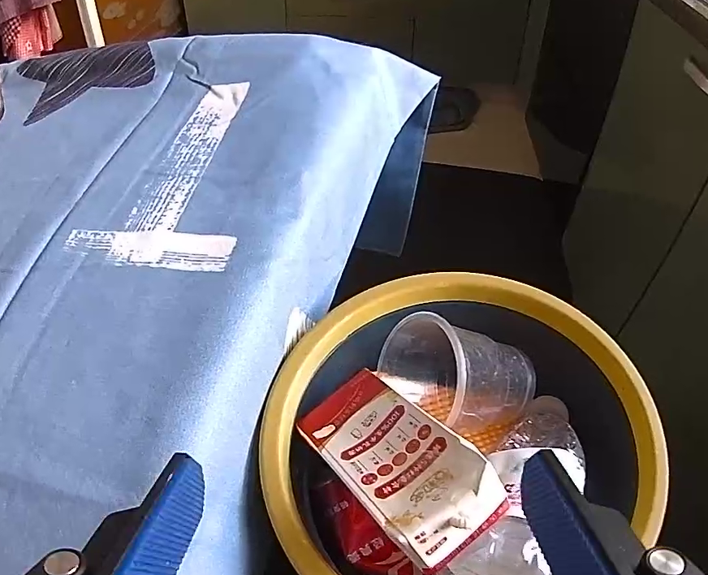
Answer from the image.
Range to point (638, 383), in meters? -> About 0.272 m.
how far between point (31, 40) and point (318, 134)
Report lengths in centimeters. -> About 142.0 cm.
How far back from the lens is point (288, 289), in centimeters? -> About 27.7 cm.
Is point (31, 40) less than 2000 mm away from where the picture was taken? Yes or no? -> Yes.
